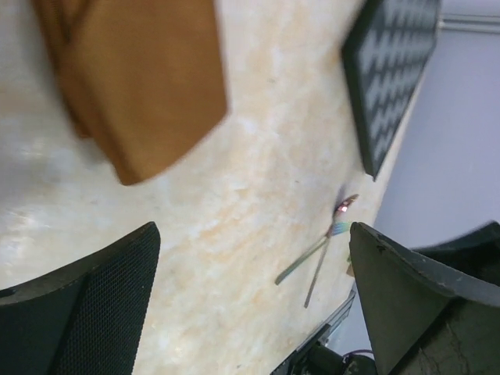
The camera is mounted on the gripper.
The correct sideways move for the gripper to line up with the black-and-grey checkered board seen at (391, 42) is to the right.
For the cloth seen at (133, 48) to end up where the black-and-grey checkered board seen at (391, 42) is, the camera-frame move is 221 mm to the right, 125 mm up and 282 mm forward.
